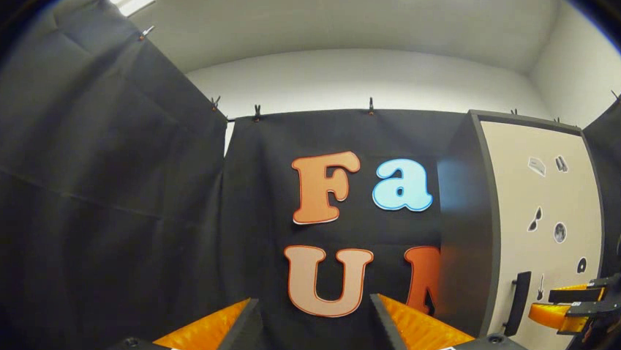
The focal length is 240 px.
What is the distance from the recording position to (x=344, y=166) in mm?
918

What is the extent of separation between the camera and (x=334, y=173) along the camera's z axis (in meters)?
0.915

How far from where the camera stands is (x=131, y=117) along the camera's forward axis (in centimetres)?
51.8

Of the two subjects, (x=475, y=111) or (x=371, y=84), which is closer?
(x=475, y=111)

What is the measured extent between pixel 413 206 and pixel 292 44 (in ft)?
7.497

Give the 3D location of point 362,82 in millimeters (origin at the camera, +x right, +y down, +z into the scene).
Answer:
(464, -965, 1950)

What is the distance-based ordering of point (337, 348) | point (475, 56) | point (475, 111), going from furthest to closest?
point (475, 56), point (337, 348), point (475, 111)

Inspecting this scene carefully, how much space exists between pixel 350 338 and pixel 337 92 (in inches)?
78.47

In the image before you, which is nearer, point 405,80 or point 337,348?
point 337,348

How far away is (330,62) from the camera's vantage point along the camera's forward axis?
6.898 ft

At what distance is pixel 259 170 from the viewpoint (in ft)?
3.230

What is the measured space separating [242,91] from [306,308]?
6.956 ft

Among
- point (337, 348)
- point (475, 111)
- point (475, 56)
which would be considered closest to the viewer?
point (475, 111)

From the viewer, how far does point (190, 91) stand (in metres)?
0.811

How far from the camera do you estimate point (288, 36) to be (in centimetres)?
203.1

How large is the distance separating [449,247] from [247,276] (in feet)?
2.387

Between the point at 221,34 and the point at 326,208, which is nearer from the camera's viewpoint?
the point at 326,208

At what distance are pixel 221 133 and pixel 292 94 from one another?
115.6 cm

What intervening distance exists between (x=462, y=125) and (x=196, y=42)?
2688mm

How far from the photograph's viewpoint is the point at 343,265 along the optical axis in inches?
30.10

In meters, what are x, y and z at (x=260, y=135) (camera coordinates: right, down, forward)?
(-0.229, -0.207, 1.051)

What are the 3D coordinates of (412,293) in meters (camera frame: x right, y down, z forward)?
(0.356, 0.462, 0.660)

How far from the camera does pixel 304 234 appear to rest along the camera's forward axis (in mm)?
840
